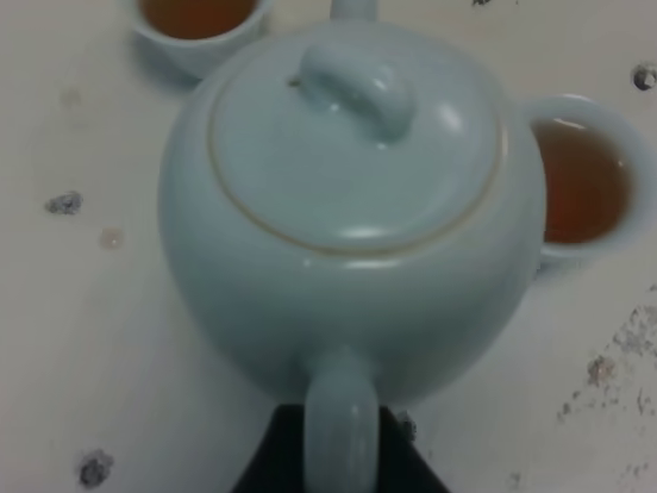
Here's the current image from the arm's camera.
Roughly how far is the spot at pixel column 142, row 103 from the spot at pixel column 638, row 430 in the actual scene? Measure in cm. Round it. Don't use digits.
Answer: twenty-one centimetres
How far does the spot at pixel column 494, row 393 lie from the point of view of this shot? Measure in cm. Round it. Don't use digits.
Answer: twenty-three centimetres
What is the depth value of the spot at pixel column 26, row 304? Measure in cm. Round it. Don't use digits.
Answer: twenty-five centimetres
